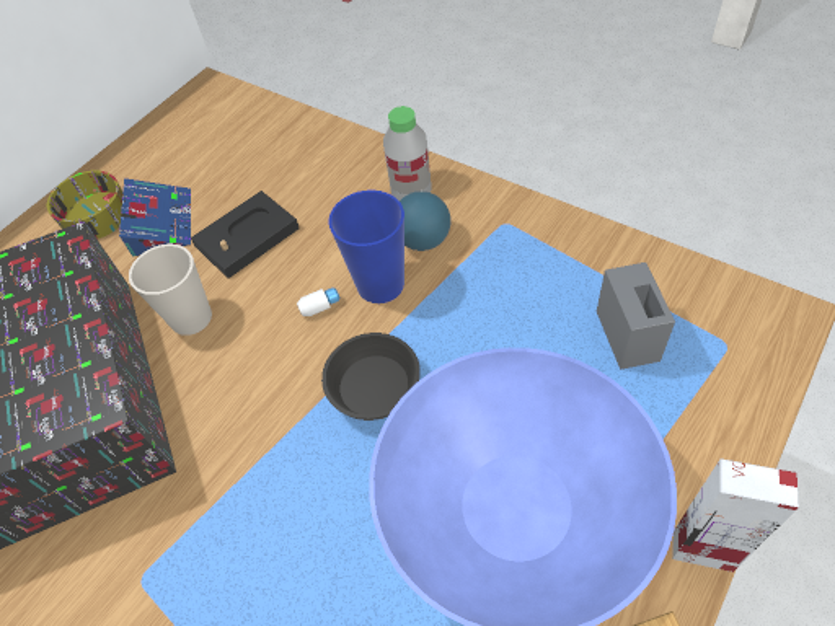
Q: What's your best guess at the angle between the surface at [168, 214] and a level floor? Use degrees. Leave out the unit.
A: 27
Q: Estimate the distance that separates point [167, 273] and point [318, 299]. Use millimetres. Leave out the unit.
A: 165
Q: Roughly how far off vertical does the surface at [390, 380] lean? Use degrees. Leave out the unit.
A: 90
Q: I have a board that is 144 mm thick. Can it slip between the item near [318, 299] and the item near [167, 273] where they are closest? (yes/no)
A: No.
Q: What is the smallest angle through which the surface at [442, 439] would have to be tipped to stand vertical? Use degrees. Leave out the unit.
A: 49
